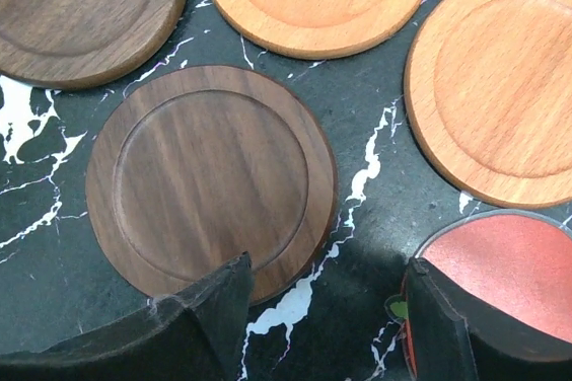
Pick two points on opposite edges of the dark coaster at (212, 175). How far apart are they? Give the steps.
Actual span ~ 9.0 cm
Edges: (87, 173), (336, 191)
Span in pixels = sqrt((336 - 87)**2 + (191 - 173)**2) = 250 px
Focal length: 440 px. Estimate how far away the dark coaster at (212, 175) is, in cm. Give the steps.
Depth = focal length * actual span / span in pixels = 440 * 9.0 / 250 = 15.8 cm
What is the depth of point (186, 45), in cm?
16.7
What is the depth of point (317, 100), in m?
0.167
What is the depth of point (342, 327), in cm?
16.1
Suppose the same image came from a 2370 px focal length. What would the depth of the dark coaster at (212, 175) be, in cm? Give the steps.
Depth = focal length * actual span / span in pixels = 2370 * 9.0 / 250 = 85.3 cm
